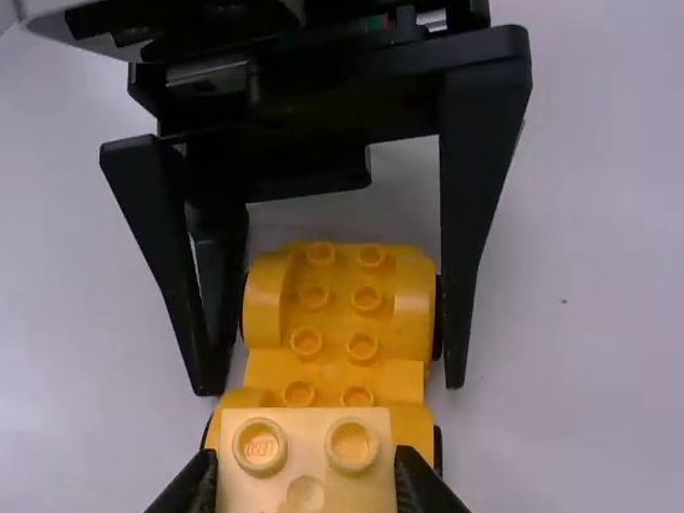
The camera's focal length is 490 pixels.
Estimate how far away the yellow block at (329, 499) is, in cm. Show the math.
True size: about 3.1 cm
Edges: (217, 499), (395, 499)
Size in pixels = 395 - 217 = 178 px
Distance = focal length * true size / size in pixels = 490 * 3.1 / 178 = 8.5 cm
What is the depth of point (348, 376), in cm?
13.5
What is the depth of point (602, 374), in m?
0.15
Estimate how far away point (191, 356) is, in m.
0.15
